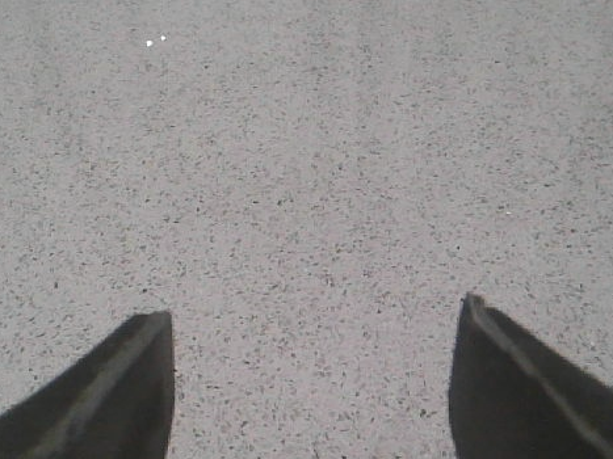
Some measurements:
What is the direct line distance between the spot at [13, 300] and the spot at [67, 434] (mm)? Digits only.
291
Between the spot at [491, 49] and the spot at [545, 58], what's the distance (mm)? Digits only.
36
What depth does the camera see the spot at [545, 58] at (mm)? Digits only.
435
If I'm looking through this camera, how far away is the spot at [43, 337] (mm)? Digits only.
324
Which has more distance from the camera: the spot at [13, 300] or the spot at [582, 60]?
spot at [582, 60]
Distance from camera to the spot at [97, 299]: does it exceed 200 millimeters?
yes
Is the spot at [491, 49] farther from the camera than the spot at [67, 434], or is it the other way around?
spot at [491, 49]
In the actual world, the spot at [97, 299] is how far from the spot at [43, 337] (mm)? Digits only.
31
